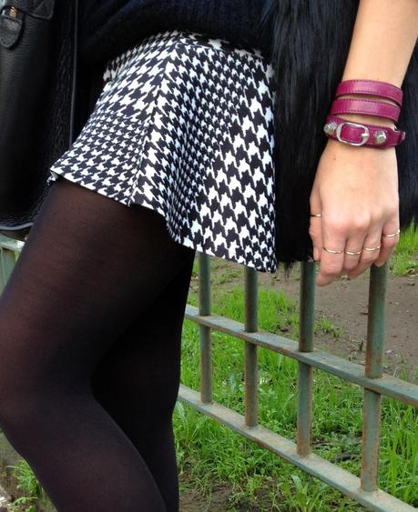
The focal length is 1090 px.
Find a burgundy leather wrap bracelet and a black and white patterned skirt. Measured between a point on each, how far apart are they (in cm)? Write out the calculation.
Burgundy leather wrap bracelet: pixel (361, 133), depth ≈ 97.5 cm
Black and white patterned skirt: pixel (186, 143), depth ≈ 99.8 cm
Difference in the image plane ≈ 15.7 cm
Depth difference = 99.8 − 97.5 = 2.3 cm
Total distance = √(difference in the image plane² + depth difference²) = √(15.7² + 2.3²) = 15.9 cm
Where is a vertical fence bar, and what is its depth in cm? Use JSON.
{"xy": [373, 374], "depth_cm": 142.5}
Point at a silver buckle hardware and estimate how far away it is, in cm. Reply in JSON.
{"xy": [354, 125], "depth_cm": 98.0}
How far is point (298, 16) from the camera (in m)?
0.98
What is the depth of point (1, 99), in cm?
110.8
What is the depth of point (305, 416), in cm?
157.2
